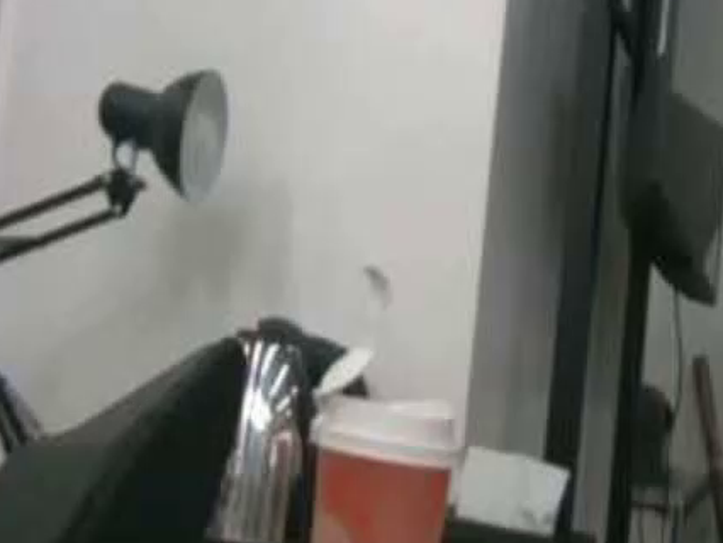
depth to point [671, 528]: 2.015 m
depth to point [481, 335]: 1.045 m
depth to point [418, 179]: 1.080 m
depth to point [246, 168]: 1.202 m
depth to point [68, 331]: 1.319 m
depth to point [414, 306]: 1.067 m
